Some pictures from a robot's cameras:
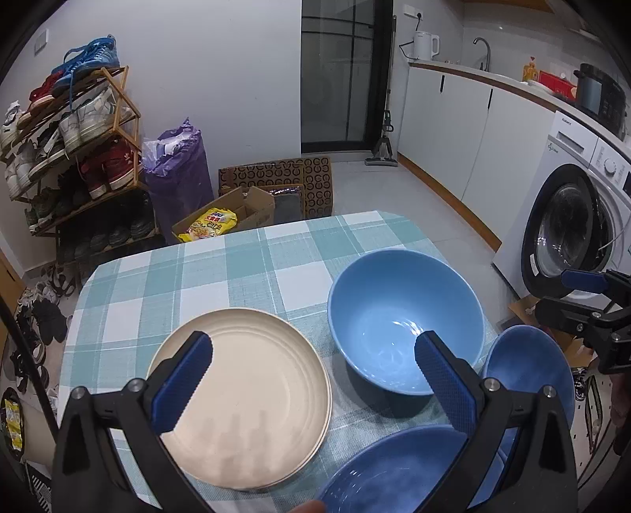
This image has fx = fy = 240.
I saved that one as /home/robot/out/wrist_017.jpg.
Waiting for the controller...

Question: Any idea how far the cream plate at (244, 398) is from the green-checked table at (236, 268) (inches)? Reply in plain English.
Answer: Looks like 8.0 inches.

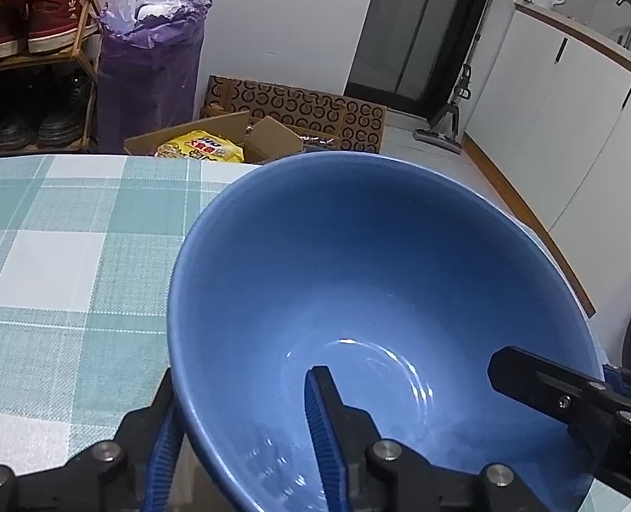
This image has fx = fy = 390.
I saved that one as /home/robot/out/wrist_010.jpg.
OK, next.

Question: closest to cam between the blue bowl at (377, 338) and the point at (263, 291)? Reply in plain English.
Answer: Closer: the point at (263, 291)

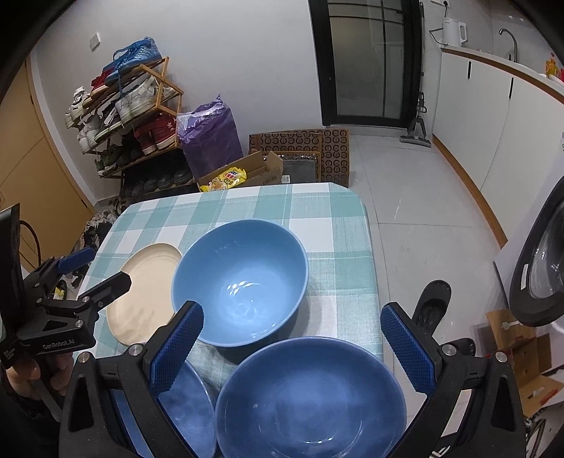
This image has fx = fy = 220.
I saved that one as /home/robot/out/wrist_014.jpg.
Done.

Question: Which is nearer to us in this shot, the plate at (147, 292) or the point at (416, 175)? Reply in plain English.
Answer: The plate at (147, 292), by the look of it.

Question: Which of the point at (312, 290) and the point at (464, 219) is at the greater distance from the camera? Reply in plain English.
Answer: Farther: the point at (464, 219)

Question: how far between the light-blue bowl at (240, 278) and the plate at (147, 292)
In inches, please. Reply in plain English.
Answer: It comes to 7.3 inches.

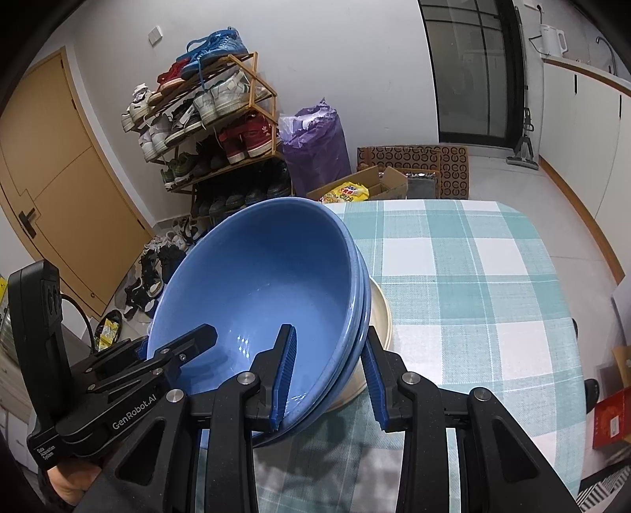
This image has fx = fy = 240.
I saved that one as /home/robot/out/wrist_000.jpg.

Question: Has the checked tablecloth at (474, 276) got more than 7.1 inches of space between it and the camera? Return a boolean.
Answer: true

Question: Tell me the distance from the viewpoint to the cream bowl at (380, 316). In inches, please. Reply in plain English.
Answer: Roughly 9.9 inches from the viewpoint.

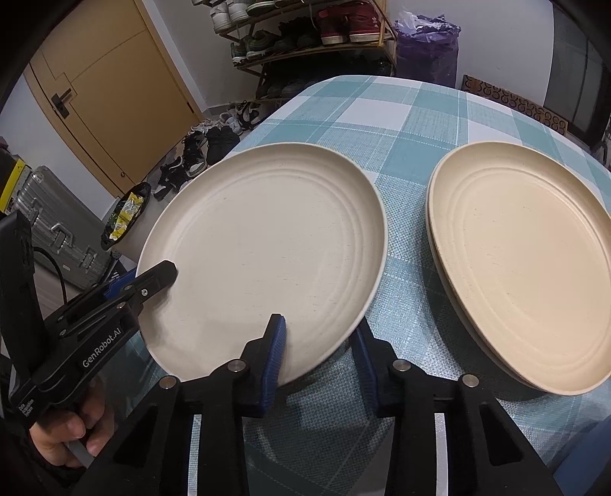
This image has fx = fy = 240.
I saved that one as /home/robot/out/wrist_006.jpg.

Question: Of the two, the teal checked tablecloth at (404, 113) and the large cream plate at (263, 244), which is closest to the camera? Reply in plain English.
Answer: The large cream plate sits closer.

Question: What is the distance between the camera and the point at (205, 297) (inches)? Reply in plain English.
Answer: The depth is 6.0 inches.

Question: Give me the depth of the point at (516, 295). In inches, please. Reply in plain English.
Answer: Somewhere near 4.0 inches.

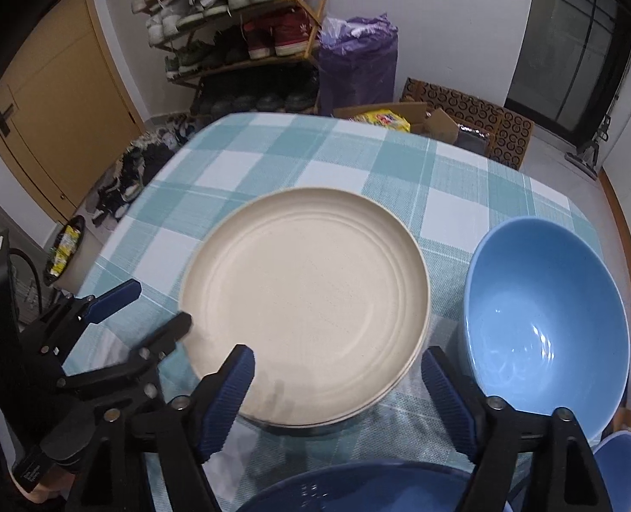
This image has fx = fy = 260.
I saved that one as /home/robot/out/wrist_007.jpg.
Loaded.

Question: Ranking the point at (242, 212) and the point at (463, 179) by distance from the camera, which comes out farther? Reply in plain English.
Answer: It would be the point at (463, 179).

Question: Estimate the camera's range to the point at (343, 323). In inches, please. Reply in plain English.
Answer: Estimated at 7.8 inches.

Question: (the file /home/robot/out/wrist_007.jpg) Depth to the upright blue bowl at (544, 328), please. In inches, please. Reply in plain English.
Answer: 6.7 inches or so.

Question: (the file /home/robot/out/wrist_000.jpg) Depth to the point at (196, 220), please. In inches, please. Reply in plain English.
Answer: It's 46.6 inches away.

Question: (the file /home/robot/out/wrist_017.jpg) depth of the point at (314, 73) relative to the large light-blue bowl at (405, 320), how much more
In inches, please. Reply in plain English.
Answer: Something like 36.2 inches.

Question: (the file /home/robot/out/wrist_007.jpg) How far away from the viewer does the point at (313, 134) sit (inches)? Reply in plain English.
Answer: 14.0 inches, roughly.

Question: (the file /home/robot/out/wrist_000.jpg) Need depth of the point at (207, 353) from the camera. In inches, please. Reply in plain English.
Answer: Looks like 6.9 inches.

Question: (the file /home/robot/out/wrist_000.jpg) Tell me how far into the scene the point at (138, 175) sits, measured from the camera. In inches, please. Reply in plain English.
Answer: Close to 52.7 inches.

